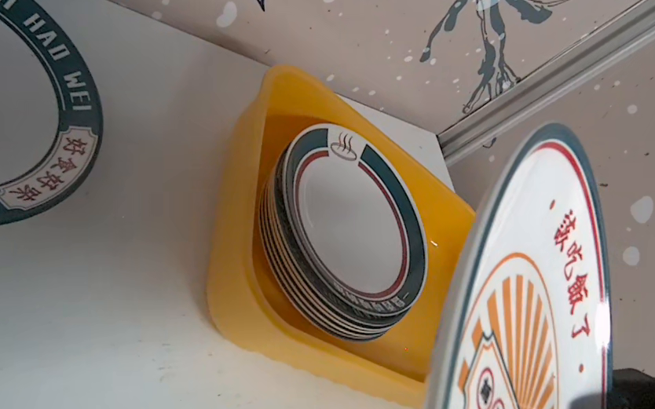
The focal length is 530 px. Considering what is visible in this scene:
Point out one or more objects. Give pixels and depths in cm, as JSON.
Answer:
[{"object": "yellow plastic bin", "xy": [240, 220], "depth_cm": 37.8}]

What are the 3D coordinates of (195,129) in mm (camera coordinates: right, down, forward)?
(-108, -59, 479)

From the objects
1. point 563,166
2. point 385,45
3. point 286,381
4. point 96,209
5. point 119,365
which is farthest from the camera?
point 385,45

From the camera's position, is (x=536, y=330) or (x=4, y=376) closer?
(x=536, y=330)

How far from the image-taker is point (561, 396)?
0.19m

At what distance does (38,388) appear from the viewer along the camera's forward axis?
0.31 m

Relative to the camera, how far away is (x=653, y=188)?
654 millimetres

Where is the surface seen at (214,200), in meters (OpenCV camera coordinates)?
(-0.089, -0.002, 0.458)

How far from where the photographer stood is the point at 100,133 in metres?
0.39

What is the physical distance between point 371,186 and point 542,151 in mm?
398

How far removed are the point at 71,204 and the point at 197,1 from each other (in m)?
0.23

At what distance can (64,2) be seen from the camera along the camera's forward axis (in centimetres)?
43.9

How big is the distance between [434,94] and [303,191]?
1.236 ft

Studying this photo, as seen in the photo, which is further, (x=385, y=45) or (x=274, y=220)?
(x=385, y=45)

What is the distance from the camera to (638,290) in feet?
2.15

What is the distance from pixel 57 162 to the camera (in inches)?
14.43

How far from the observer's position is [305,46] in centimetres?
61.3

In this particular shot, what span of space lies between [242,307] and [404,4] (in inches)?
15.21
